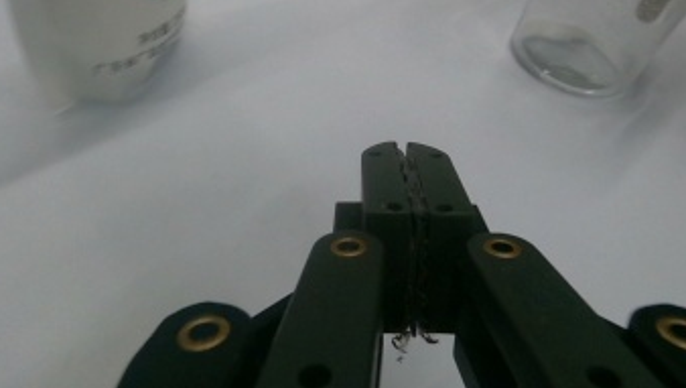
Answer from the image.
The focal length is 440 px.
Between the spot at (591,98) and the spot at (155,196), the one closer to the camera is the spot at (155,196).
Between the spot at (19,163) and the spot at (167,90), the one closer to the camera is the spot at (19,163).
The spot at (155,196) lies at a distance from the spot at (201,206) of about 0.018 m.
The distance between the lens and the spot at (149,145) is 0.191 m.
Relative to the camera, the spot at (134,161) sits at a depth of 0.185 m.
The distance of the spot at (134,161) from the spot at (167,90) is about 0.045 m.
